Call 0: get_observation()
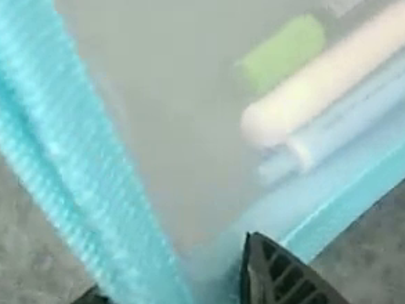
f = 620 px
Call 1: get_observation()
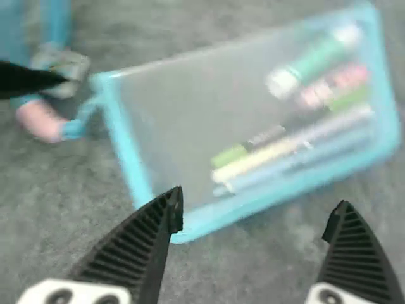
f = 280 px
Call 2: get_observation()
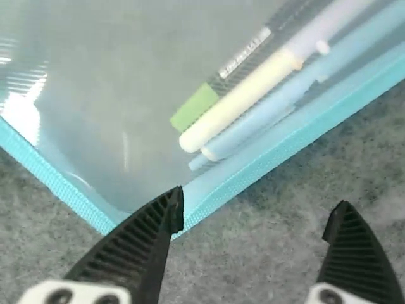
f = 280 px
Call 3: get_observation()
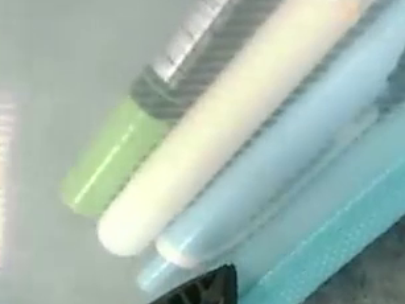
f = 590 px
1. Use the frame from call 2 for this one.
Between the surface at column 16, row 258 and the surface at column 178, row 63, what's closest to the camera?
the surface at column 178, row 63
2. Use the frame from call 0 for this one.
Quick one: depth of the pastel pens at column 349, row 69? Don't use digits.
one hundred seventy-four millimetres
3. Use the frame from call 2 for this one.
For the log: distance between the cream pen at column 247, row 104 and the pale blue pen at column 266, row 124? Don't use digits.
fourteen millimetres
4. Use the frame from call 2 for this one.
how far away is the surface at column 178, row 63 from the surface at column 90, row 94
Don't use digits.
forty-six millimetres
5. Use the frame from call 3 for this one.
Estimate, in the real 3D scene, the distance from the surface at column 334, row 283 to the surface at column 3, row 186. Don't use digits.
eighty-one millimetres
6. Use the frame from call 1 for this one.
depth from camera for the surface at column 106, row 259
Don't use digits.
eighty-eight millimetres
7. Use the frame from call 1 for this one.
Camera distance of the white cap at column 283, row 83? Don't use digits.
two hundred twenty-eight millimetres
